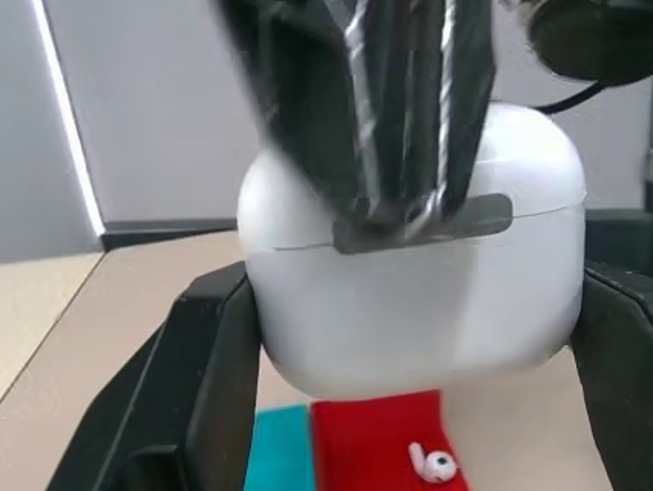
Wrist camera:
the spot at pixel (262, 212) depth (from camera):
3.2 inches
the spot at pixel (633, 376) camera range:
2.9 inches
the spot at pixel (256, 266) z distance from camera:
3.5 inches
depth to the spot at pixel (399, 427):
12.7 inches
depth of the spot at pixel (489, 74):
2.9 inches
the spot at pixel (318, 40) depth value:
2.6 inches
